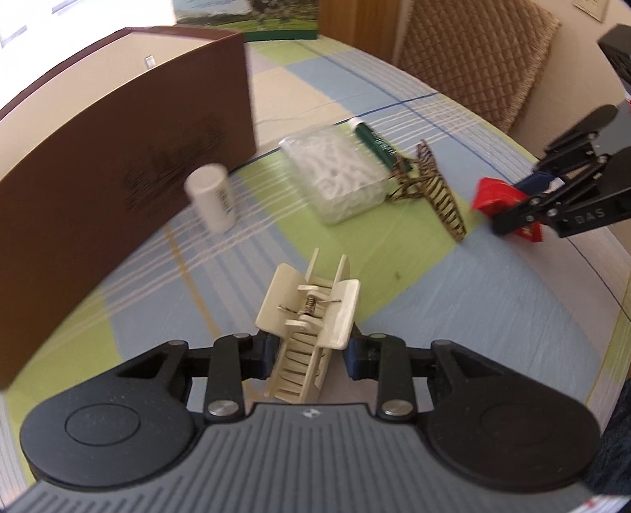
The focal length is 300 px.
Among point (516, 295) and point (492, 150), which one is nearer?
point (516, 295)

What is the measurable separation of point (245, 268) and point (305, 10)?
1.602 feet

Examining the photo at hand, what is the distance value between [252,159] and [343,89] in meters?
0.174

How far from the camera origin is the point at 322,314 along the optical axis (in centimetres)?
13.6

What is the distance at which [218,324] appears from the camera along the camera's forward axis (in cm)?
17.9

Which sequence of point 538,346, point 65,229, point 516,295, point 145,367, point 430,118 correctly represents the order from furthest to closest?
1. point 430,118
2. point 516,295
3. point 538,346
4. point 65,229
5. point 145,367

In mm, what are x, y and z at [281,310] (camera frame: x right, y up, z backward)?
(-15, -24, -131)

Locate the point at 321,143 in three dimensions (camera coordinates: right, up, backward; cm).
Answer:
(0.6, 9.6, -23.9)

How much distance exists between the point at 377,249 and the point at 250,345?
0.129 metres

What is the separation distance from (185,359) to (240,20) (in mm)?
573

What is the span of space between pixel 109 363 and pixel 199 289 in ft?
0.284

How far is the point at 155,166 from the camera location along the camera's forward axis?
0.588ft

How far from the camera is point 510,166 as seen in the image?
10.69 inches

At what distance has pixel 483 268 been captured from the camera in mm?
202

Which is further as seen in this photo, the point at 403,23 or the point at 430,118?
the point at 403,23

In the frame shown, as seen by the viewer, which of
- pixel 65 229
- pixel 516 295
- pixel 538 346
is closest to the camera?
pixel 65 229

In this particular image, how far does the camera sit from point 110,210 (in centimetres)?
16.7

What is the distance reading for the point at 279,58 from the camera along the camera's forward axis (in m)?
0.394

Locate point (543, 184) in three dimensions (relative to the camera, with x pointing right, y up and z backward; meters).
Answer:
(0.192, 0.059, -0.190)

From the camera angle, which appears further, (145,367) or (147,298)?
(147,298)

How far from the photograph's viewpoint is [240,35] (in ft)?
0.533

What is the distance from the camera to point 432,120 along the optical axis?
31.0 cm

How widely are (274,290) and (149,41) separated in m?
0.332
